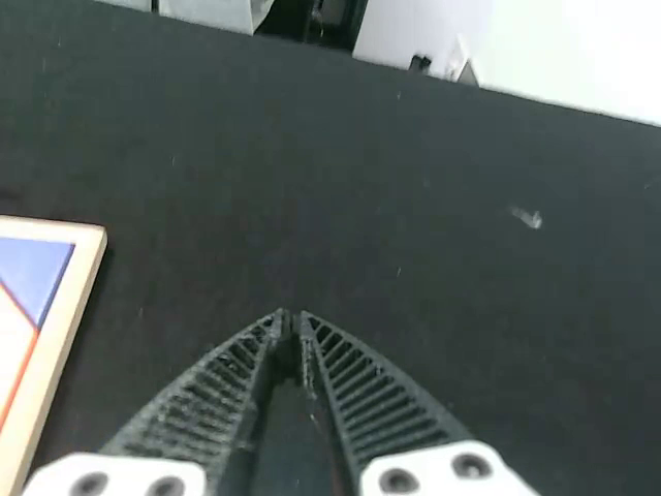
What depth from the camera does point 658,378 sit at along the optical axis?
0.784 ft

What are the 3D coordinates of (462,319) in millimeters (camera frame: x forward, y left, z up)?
(237, -70, -40)

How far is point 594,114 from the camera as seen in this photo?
38.7 cm

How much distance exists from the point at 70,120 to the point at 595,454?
1.041ft

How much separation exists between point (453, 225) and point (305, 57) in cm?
17.7

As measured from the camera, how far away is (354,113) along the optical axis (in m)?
0.33

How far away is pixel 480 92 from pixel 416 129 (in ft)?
0.28

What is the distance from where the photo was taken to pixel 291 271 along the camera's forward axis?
9.24 inches

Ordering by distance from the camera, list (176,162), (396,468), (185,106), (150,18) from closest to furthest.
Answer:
(396,468), (176,162), (185,106), (150,18)

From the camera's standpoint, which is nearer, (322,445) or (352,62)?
(322,445)

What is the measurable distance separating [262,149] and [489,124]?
0.570ft

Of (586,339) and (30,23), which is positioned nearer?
(586,339)

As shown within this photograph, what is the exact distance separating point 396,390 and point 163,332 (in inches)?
5.40

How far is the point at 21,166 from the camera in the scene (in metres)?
0.24

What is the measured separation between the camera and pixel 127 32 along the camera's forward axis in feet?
1.09

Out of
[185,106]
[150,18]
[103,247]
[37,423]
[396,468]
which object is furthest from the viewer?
[150,18]

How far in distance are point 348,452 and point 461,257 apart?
195 mm

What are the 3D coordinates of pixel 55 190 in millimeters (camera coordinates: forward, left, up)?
(237, 135, 25)

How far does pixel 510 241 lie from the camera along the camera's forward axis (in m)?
0.28

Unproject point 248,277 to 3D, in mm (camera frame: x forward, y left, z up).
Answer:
(227, 37, -18)

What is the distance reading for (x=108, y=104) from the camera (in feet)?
0.93

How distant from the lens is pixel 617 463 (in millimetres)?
206

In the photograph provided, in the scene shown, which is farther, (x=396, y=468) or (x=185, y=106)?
(x=185, y=106)
